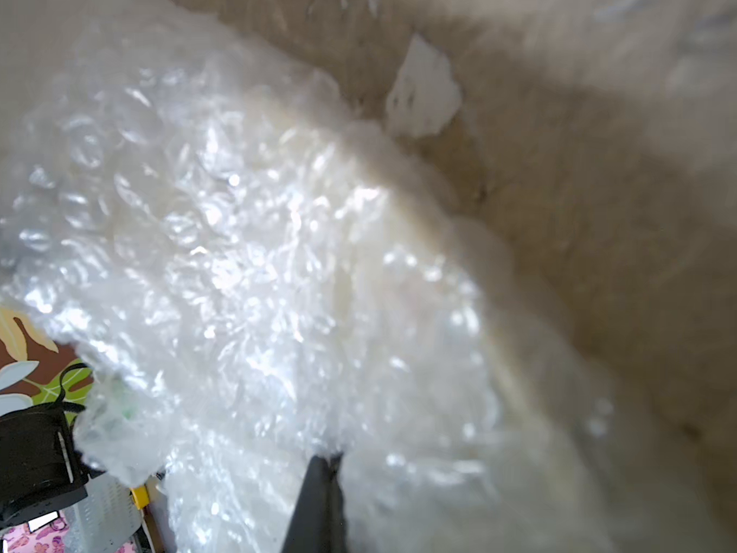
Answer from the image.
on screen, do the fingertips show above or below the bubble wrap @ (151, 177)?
below
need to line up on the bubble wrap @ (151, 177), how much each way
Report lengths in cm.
left 4cm; up 7cm
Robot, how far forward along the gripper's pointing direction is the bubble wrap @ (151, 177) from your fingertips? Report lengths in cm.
1cm
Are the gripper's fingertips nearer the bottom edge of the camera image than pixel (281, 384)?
yes
